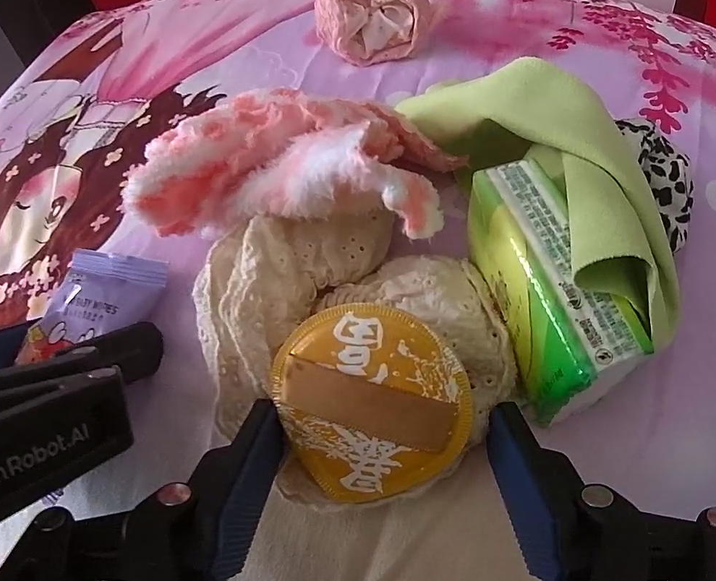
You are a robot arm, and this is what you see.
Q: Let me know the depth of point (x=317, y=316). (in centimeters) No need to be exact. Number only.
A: 11
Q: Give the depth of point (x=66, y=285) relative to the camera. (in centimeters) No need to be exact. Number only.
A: 16
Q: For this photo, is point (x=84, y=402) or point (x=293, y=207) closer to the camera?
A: point (x=84, y=402)
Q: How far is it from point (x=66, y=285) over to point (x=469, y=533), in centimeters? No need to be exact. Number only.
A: 18
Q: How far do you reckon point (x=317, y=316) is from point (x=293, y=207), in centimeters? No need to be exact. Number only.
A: 3
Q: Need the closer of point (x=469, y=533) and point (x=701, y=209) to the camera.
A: point (x=469, y=533)
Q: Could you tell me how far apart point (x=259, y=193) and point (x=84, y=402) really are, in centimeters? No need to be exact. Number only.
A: 8
